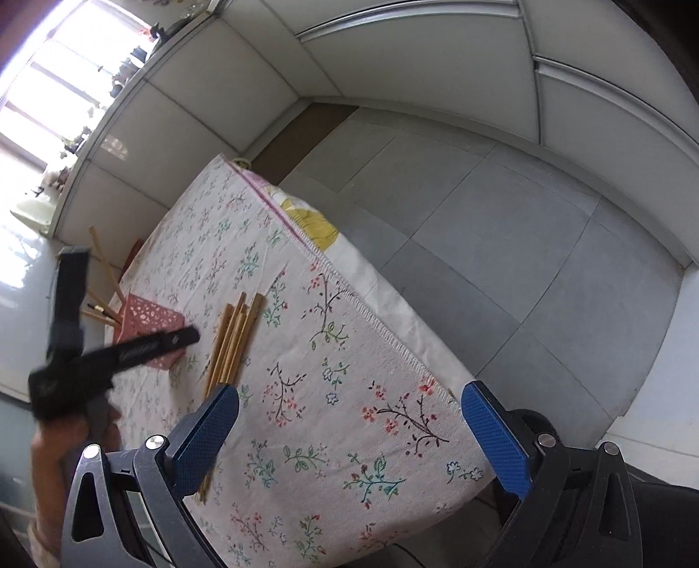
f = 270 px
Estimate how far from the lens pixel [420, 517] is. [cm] Depth: 13 cm.
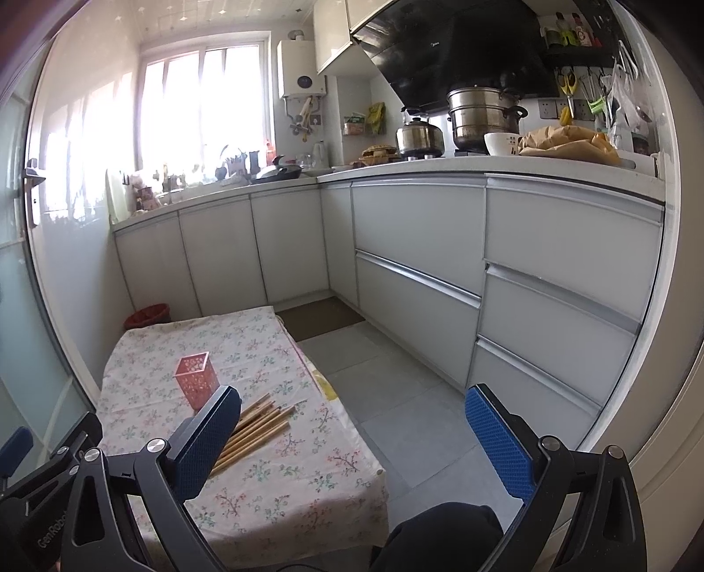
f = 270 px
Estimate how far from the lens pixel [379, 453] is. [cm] Depth: 72 cm.
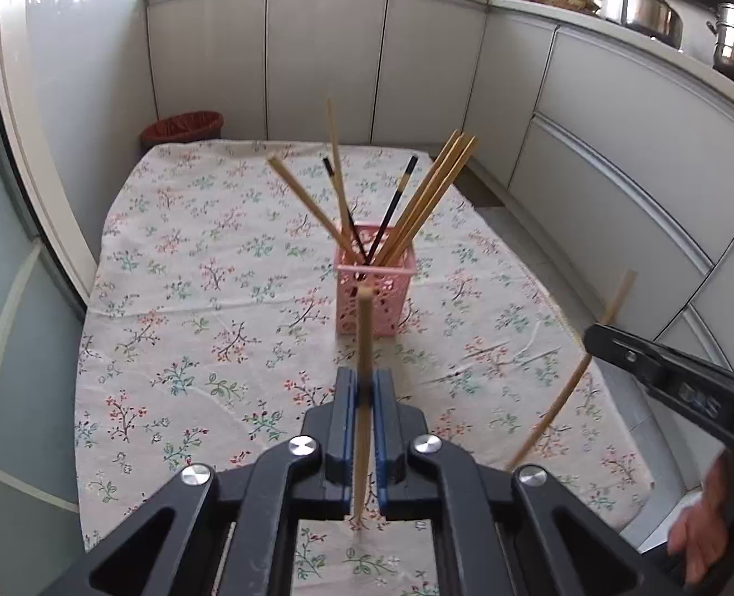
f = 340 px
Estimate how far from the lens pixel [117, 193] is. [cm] Depth: 64 cm.
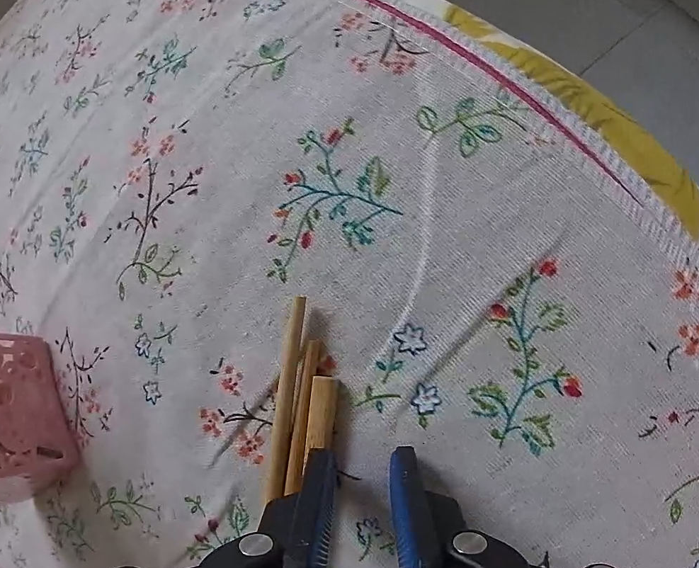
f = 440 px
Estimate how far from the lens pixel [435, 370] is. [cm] Depth: 12 cm.
